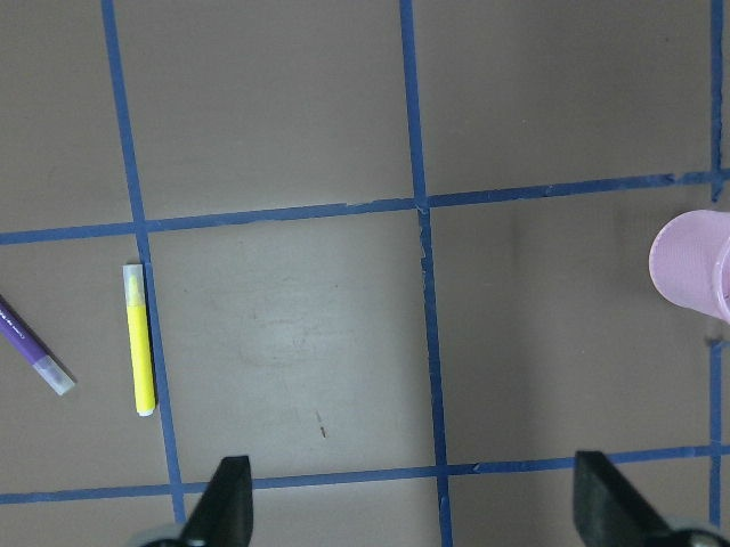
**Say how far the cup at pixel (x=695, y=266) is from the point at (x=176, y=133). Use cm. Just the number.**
41.3

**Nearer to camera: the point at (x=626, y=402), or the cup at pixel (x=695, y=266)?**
cup at pixel (x=695, y=266)

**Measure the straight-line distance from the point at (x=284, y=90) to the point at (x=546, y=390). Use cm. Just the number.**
33.8

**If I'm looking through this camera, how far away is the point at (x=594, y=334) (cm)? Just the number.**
45.3

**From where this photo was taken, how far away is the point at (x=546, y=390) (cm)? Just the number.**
46.1

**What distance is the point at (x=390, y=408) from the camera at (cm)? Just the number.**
46.7

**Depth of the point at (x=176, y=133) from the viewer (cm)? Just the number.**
44.0

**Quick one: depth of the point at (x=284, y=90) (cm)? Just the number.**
43.3

